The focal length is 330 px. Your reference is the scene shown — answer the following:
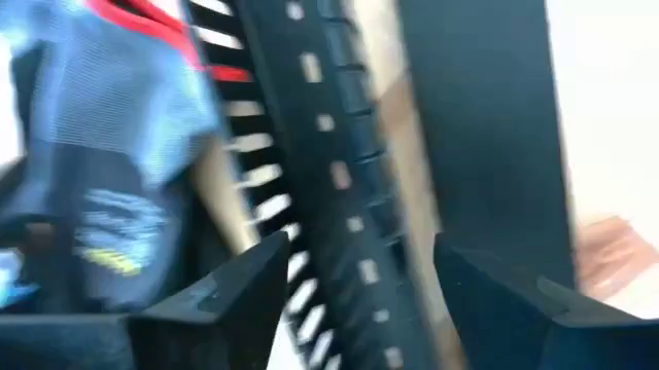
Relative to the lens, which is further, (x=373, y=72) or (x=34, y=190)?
(x=34, y=190)

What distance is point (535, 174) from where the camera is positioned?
0.428ft

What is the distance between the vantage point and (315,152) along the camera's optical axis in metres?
0.136

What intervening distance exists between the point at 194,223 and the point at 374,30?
12.9 cm

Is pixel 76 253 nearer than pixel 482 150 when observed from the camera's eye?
No

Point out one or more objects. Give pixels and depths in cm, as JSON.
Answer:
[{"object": "duct", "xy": [331, 185], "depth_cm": 13.7}]

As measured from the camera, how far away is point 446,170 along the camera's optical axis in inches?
5.57

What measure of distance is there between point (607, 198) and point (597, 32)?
0.216 feet

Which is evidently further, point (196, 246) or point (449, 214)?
point (196, 246)

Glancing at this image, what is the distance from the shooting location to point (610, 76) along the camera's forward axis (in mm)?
126

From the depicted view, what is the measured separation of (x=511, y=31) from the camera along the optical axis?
12.3 centimetres

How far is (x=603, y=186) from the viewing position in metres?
0.136

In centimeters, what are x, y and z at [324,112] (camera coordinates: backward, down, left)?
(-13.1, -3.0, 0.3)

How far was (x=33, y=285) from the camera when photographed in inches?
7.23

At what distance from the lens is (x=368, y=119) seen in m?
0.126

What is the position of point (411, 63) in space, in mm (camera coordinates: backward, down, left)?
(-136, -51, -32)

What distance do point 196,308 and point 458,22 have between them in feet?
0.431

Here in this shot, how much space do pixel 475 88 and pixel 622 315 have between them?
0.096 meters
